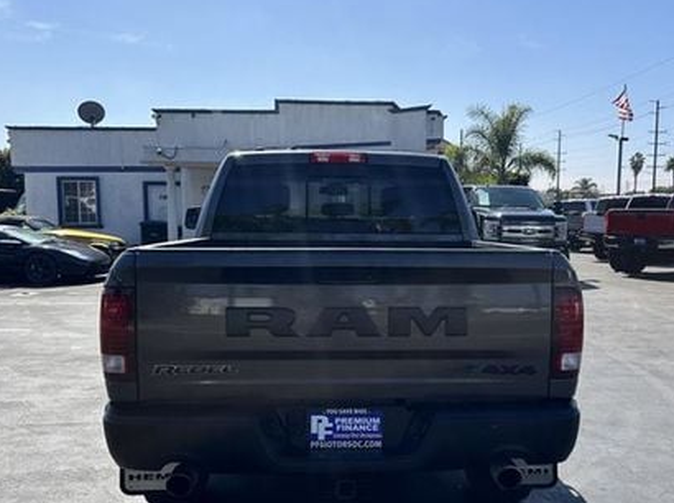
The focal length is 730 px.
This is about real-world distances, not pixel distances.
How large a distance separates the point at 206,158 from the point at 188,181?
7.16 feet

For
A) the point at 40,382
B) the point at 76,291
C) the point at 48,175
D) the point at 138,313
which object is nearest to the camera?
the point at 138,313

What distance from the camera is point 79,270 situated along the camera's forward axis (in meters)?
16.9

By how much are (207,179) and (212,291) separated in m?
24.5

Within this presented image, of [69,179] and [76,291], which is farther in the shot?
[69,179]

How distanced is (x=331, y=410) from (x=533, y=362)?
37.6 inches

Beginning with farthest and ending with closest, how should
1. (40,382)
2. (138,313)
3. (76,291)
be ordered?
(76,291) > (40,382) > (138,313)

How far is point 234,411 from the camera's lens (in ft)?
10.4

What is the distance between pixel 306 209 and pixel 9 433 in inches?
116

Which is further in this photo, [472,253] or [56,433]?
[56,433]

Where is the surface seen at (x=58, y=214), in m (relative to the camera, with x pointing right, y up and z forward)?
(-10.64, 1.39, 28.19)

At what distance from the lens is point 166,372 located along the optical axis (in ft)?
10.4

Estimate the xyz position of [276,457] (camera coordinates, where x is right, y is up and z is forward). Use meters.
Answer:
(-0.27, -0.91, 3.18)

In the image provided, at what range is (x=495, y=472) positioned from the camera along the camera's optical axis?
333 cm

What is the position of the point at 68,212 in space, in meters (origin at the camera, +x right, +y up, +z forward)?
(-10.29, 1.46, 28.26)

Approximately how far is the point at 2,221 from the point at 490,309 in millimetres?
21108

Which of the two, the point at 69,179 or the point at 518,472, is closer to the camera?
the point at 518,472

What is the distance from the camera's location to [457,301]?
3.24 metres

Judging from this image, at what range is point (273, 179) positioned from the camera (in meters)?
5.26

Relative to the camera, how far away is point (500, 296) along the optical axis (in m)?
3.25

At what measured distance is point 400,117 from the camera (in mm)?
25060

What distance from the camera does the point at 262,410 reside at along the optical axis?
319cm

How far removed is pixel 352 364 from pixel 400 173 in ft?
7.94
